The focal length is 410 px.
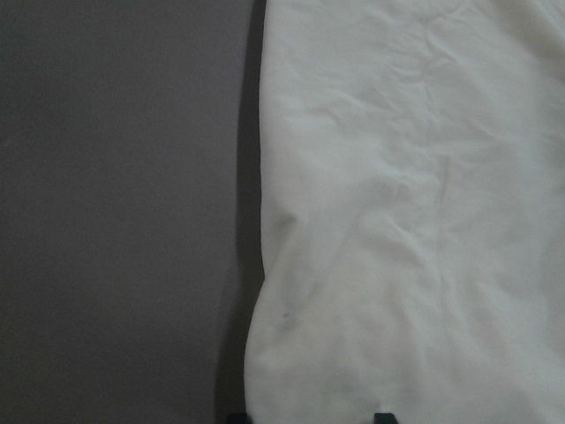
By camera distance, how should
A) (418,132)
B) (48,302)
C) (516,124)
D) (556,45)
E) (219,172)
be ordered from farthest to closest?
(556,45)
(516,124)
(418,132)
(219,172)
(48,302)

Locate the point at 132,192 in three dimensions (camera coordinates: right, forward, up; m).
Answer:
(-0.062, 0.170, 0.009)

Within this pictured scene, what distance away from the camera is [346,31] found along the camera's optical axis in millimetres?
214

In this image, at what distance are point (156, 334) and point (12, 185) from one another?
0.080 meters

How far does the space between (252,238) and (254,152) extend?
4.0 centimetres

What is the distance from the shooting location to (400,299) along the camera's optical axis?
18.0 centimetres

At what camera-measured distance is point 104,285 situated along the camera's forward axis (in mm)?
160

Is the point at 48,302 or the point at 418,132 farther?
the point at 418,132

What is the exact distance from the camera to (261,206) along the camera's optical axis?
177 millimetres

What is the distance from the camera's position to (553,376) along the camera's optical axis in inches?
7.68

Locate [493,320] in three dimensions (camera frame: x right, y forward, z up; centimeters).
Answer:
(9.9, 19.3, -5.0)

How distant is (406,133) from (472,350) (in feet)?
0.343

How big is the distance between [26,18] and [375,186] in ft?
0.555

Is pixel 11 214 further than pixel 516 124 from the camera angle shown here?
No

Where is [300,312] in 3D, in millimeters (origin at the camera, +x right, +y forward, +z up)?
(7, 164, -39)

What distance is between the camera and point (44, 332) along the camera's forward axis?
0.151m

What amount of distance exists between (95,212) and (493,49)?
0.228m

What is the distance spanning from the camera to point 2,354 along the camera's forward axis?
5.75 inches

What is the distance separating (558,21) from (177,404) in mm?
308

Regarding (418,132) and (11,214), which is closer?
(11,214)

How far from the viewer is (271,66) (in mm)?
192

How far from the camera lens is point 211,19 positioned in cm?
19.7

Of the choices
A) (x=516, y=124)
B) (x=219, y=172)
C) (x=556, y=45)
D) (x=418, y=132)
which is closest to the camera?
(x=219, y=172)
